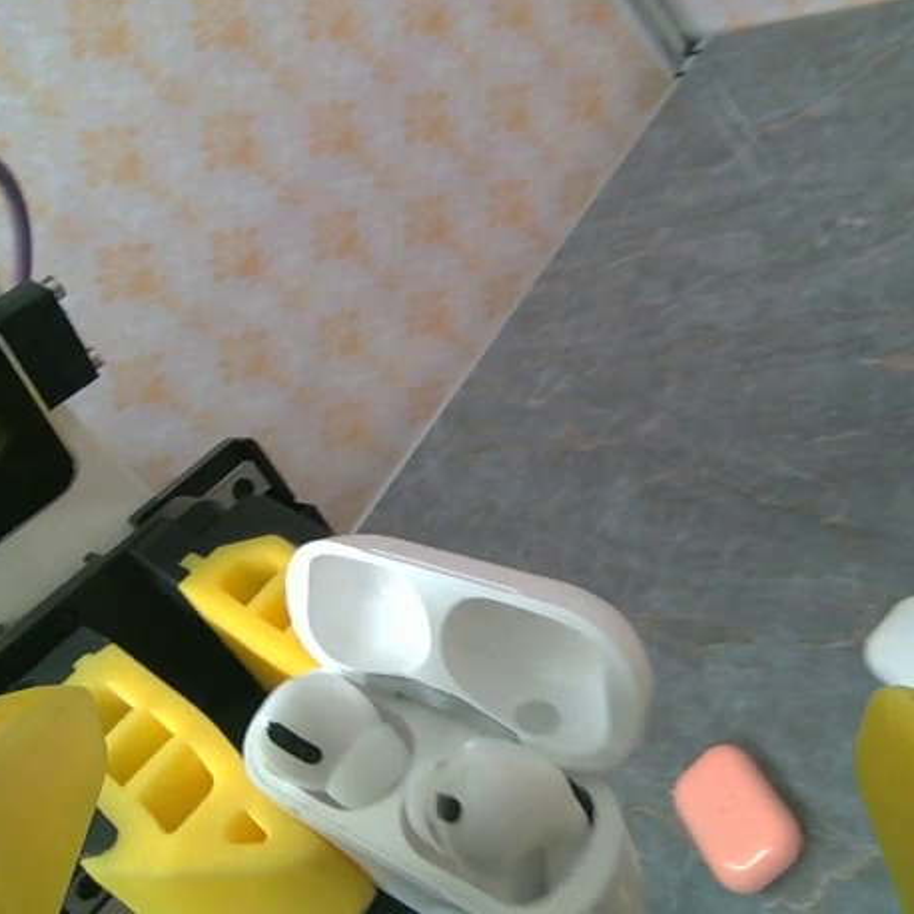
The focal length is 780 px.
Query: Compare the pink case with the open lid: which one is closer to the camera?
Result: The open lid
